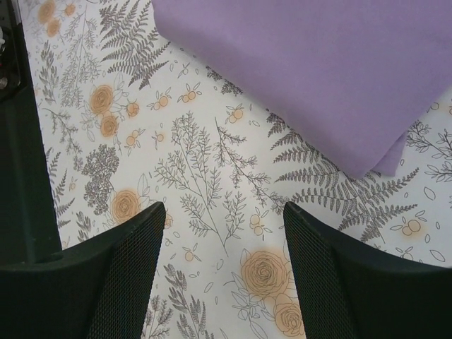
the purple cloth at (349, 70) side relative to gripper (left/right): right
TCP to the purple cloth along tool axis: 0.117 m
